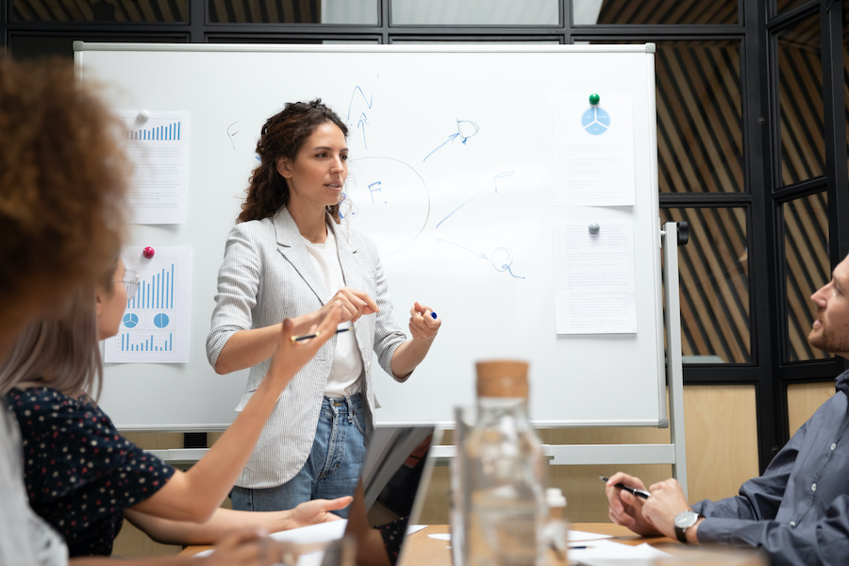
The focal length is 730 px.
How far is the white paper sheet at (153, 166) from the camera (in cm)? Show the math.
Endpoints: (154, 111), (153, 224)
Physical size ~ 39.0 cm
Apparent size = sqrt((154 - 153)**2 + (224 - 111)**2) = 113 px
Distance = focal length * physical size / apparent size = 730 * 39.0 / 113 = 251.9 cm
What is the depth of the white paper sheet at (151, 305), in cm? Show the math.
Endpoints: (144, 248), (144, 362)
Physical size ~ 38.7 cm
Apparent size = 362 - 248 = 114 px
Distance = focal length * physical size / apparent size = 730 * 38.7 / 114 = 247.8 cm
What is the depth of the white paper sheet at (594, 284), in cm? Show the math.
Endpoints: (594, 223), (594, 334)
Physical size ~ 38.4 cm
Apparent size = 334 - 223 = 111 px
Distance = focal length * physical size / apparent size = 730 * 38.4 / 111 = 252.5 cm
